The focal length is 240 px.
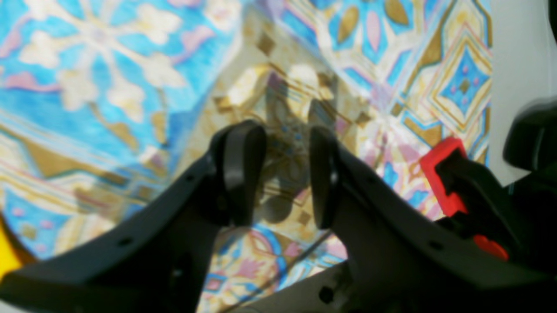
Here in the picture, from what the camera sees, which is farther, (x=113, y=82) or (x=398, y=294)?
(x=113, y=82)

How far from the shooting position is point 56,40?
0.089 meters

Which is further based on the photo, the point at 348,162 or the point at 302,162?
the point at 302,162

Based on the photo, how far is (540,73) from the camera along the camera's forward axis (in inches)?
6.88

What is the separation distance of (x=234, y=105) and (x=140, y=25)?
49 mm

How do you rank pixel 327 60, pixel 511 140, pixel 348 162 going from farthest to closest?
1. pixel 511 140
2. pixel 327 60
3. pixel 348 162

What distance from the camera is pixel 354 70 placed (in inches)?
5.05

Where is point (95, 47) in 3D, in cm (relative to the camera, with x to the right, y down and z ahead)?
(-7.3, -4.3, 9.3)

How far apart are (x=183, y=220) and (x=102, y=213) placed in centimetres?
6.8

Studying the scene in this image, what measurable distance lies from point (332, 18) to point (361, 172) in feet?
0.269

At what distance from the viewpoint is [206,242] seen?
0.087 m

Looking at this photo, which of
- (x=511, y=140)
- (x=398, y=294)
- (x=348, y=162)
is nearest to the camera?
(x=398, y=294)

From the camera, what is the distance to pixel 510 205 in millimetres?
144

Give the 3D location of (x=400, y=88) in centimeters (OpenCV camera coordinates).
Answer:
(7.1, -4.0, 14.0)

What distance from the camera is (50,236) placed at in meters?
0.106

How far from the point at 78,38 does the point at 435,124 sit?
193 mm

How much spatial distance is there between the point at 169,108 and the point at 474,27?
0.602 feet

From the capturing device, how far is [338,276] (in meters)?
0.164

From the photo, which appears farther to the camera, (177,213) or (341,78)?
(341,78)

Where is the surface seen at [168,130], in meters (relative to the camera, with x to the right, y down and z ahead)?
(-0.051, -0.012, 0.109)

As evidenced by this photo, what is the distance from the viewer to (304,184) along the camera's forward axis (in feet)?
0.451

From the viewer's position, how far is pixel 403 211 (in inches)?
2.61

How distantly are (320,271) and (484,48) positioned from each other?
18.0 cm
